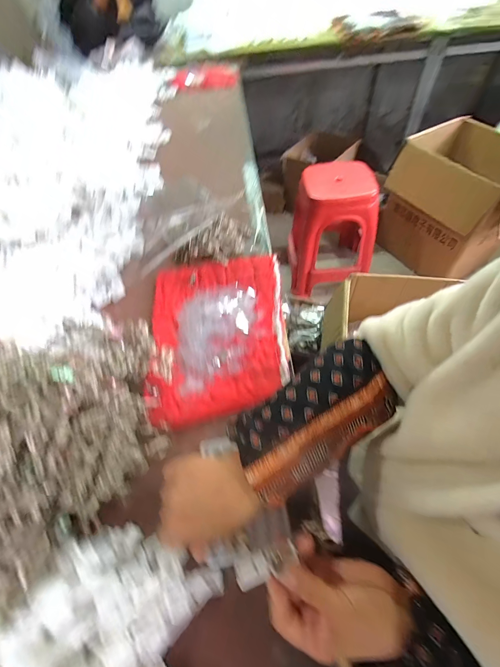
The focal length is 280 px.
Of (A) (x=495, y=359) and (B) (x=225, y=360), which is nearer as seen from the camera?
(A) (x=495, y=359)

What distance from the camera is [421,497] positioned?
0.218 metres

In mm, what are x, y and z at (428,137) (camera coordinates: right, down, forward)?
(787, -846, 1263)

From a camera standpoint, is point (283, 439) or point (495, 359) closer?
point (495, 359)

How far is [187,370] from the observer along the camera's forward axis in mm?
429

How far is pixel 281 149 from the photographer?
7.576 ft

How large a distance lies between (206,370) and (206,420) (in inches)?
3.07

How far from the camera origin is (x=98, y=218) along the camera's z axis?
0.677 m

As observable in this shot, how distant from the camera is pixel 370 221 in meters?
1.165

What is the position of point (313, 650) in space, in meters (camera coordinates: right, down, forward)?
(0.054, 0.270, 0.218)

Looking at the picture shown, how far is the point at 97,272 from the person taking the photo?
56.4 centimetres

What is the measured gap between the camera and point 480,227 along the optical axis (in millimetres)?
1149

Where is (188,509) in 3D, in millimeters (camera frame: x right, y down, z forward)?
(-55, 163, 251)

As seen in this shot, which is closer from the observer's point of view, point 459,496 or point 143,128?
point 459,496

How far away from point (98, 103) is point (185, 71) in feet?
1.499

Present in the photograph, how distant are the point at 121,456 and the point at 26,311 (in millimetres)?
327

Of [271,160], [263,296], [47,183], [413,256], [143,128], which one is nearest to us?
[263,296]

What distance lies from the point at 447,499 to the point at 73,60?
1585mm

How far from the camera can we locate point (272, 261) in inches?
22.16

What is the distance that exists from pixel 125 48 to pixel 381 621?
174.1 cm

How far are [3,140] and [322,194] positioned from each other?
98.9 centimetres

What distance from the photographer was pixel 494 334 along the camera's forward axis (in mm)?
185

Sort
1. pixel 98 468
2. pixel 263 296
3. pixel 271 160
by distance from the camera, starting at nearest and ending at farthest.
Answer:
pixel 98 468, pixel 263 296, pixel 271 160
